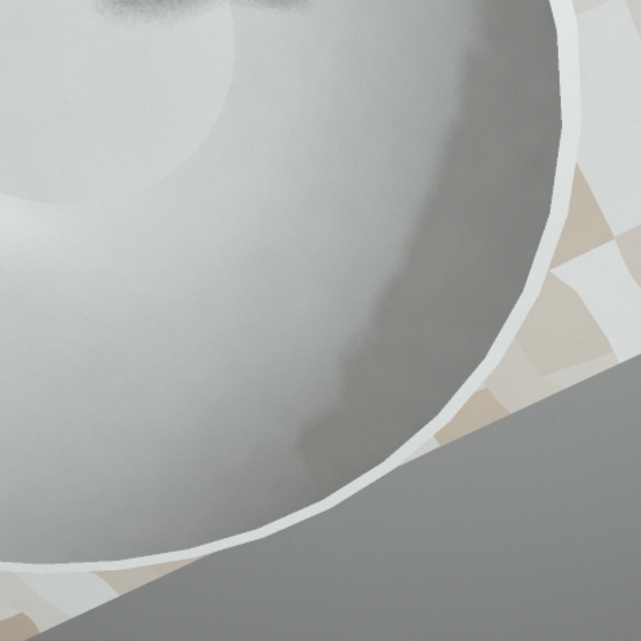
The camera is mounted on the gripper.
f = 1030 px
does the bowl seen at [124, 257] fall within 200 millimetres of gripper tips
yes
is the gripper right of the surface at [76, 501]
yes
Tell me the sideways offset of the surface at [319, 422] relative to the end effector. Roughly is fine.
13 millimetres right
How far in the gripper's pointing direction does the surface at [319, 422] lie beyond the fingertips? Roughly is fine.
approximately 74 millimetres
